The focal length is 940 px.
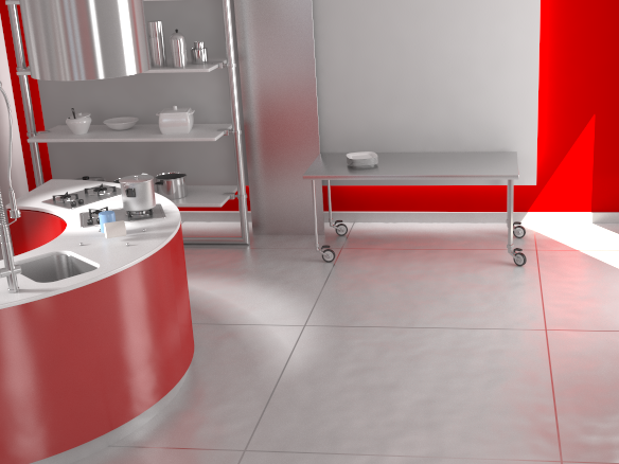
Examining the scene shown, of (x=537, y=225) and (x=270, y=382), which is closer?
(x=270, y=382)

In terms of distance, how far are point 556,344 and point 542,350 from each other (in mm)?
120

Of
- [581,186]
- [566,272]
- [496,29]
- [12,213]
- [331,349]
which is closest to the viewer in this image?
[12,213]

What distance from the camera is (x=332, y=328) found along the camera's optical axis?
19.2 feet

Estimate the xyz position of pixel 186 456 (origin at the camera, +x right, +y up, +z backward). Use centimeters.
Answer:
(-59, -107, -453)

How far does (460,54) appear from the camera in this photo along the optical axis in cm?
710

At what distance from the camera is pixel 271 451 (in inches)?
177

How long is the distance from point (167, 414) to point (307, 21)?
11.4ft

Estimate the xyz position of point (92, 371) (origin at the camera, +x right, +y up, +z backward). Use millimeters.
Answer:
(-1013, -655, -4482)

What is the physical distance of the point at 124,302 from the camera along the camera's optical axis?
4.57 m

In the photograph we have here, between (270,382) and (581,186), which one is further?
(581,186)

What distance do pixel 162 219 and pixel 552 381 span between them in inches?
90.8

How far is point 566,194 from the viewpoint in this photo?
757 cm

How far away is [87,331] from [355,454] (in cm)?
138

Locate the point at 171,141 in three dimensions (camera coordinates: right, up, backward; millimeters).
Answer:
(-1028, 676, -7141)

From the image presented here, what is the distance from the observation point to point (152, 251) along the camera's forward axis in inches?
186

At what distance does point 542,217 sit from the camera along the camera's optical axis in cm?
765

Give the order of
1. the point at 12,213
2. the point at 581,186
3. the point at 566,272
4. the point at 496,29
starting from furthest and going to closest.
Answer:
the point at 581,186 > the point at 496,29 > the point at 566,272 > the point at 12,213

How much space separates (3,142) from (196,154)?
166 cm

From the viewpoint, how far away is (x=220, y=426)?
15.7ft

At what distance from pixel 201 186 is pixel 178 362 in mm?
2873

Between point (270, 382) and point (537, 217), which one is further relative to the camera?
point (537, 217)

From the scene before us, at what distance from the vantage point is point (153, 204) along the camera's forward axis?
533 centimetres
